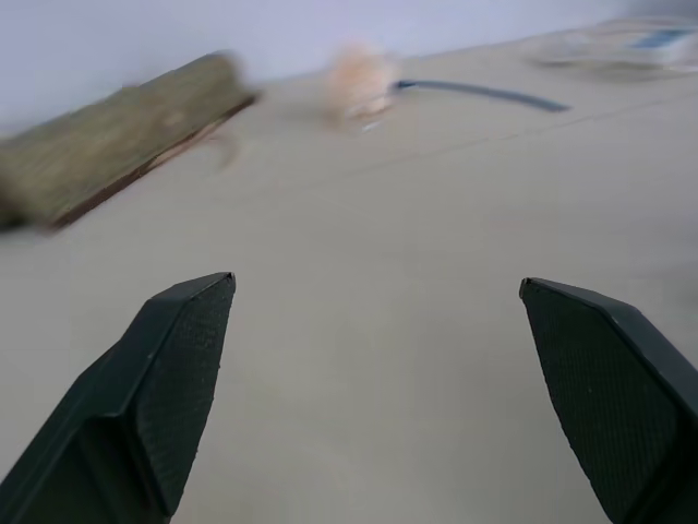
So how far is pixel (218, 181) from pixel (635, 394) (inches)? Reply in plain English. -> The distance separating pixel (218, 181) and pixel (635, 394) is roughly 16.2 in.
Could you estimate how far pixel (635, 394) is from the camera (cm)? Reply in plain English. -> The estimated depth of pixel (635, 394) from the camera is 6.4 cm.
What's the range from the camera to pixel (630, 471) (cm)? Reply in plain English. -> In camera coordinates, pixel (630, 471) has a depth of 6.4 cm.
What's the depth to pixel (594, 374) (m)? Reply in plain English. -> The camera is separated from pixel (594, 374) by 0.073 m.
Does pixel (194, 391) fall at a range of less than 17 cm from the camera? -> Yes
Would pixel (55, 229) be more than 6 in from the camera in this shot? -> Yes
